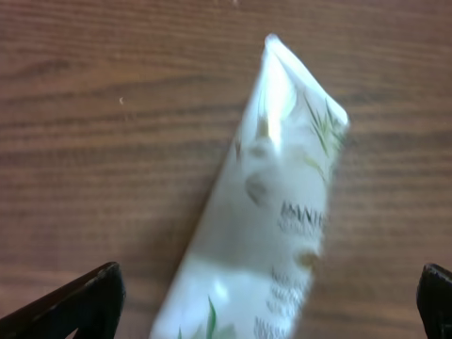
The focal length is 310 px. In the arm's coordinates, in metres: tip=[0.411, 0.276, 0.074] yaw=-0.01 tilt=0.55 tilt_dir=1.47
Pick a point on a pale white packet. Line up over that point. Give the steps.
Pale white packet: pixel (237, 295)
Going straight down, the gripper lands at: (262, 249)
Gap right in the image ~ -0.013 m
Gap up in the image ~ -0.023 m
Image right, in the arm's axes = (cos(yaw), sin(yaw)) = (cos(-0.01), sin(-0.01)) = (1.000, -0.010)
Image up, in the arm's axes = (-sin(yaw), cos(yaw)) = (0.010, 1.000)
Move = gap right * image right + gap up * image up = -0.013 * (1.000, -0.010) + (-0.023) * (0.010, 1.000) = (-0.013, -0.023) m
Goal = tip + move = (0.411, 0.276) + (-0.013, -0.023) = (0.398, 0.253) m
Length of the move = sqrt((-0.013)**2 + (-0.023)**2) = 0.026 m
Lined up before moving (within 0.02 m)? 0.026 >= 0.02, so no
